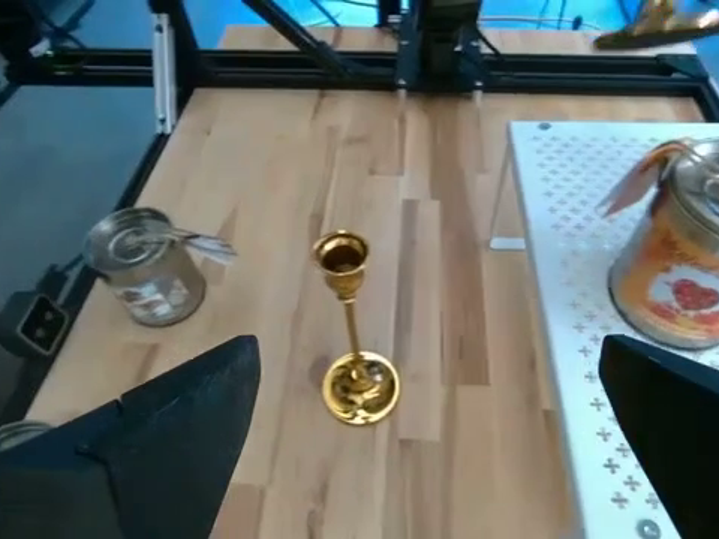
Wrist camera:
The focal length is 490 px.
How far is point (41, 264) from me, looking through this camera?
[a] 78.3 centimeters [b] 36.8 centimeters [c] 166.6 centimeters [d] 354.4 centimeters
c
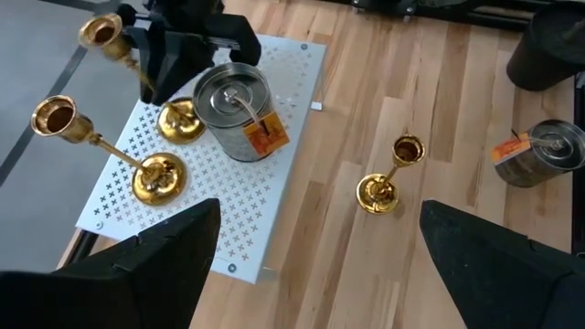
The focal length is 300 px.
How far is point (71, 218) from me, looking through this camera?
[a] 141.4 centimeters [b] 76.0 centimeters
a
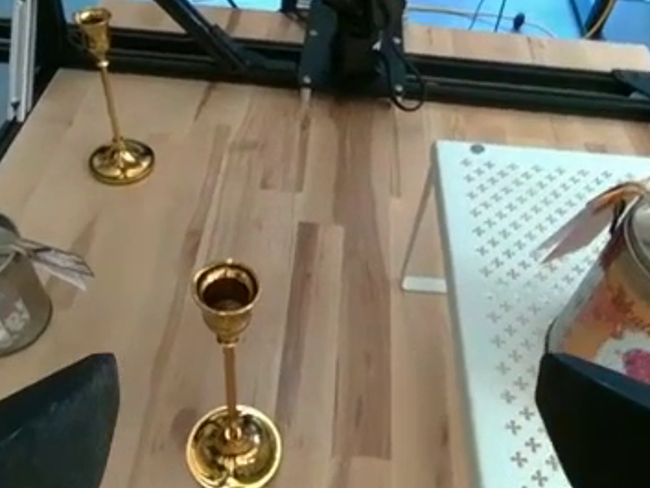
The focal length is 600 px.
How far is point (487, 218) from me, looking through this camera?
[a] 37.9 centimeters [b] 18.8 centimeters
a
